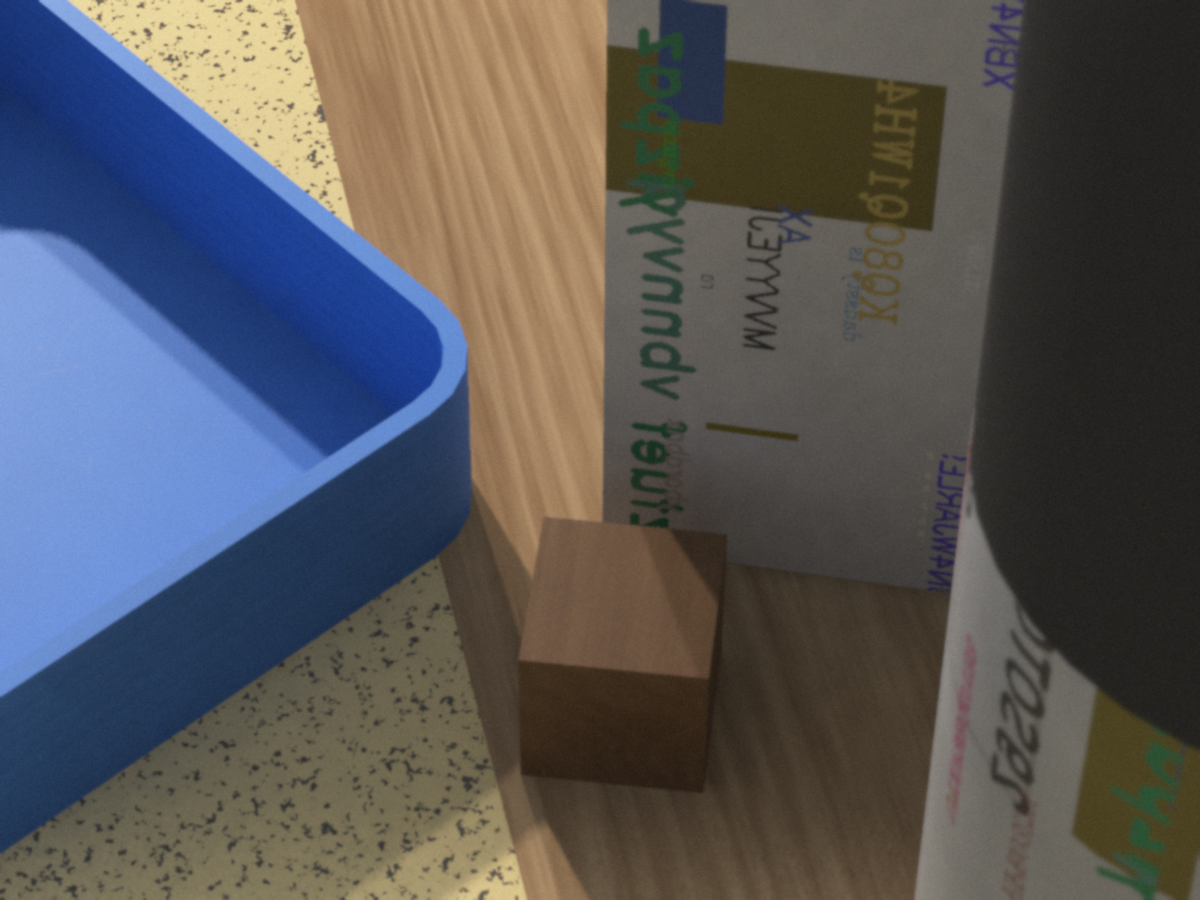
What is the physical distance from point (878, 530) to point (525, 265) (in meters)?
0.09

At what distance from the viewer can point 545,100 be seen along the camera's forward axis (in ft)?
2.20

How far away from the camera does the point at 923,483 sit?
573 mm

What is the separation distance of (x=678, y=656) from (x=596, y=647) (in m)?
0.01

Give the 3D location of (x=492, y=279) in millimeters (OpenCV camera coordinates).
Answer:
(-19, -30, 640)

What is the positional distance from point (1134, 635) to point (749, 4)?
160mm

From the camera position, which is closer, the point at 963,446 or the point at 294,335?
the point at 963,446

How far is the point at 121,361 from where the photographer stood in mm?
622

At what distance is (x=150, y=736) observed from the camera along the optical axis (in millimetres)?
568

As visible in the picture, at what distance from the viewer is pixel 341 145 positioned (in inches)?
26.09

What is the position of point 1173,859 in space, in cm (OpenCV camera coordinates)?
(6.2, 4.4, 39.2)

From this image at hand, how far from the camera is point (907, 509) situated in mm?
579

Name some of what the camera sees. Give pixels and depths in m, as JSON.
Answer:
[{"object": "block", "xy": [621, 654], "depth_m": 0.547}]

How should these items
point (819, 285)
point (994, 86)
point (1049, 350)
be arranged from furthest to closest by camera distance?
1. point (819, 285)
2. point (994, 86)
3. point (1049, 350)

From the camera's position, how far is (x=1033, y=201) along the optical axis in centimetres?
35.7

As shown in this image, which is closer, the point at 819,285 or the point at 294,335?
the point at 819,285

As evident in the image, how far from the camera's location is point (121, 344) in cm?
62.5

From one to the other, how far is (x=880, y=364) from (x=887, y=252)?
0.94 inches
